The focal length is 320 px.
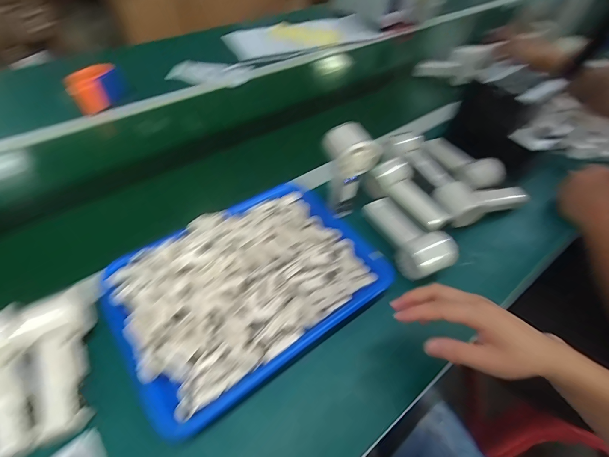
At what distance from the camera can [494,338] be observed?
0.31m

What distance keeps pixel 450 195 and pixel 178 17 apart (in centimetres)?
195.2

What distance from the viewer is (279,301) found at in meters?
0.43

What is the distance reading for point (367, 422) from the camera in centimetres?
39.4

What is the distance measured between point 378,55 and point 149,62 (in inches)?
30.52

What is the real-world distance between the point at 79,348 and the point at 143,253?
136mm

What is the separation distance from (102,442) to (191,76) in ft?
2.67

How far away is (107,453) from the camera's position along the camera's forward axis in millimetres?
329

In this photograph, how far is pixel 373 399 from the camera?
404 mm

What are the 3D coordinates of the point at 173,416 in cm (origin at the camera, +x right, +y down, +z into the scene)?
(-14.0, 20.1, 34.8)

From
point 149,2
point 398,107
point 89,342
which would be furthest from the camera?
point 149,2

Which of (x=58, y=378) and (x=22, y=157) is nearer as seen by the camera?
(x=58, y=378)

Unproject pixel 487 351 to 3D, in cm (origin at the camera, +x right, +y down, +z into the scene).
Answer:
(17.4, 11.7, 30.9)

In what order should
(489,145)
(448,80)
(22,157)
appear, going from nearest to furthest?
(22,157) → (489,145) → (448,80)

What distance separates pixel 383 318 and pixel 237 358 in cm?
20.3

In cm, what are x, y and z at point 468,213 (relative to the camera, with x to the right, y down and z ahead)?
(27.5, -2.5, 54.4)

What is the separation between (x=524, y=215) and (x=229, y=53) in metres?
0.88

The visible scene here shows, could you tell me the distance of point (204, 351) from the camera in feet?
1.26

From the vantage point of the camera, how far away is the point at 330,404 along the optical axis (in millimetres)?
406

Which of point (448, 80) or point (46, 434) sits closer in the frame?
point (46, 434)

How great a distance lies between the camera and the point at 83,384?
35.5cm

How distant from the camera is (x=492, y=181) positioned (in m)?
0.60

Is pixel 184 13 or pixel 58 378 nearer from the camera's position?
pixel 58 378
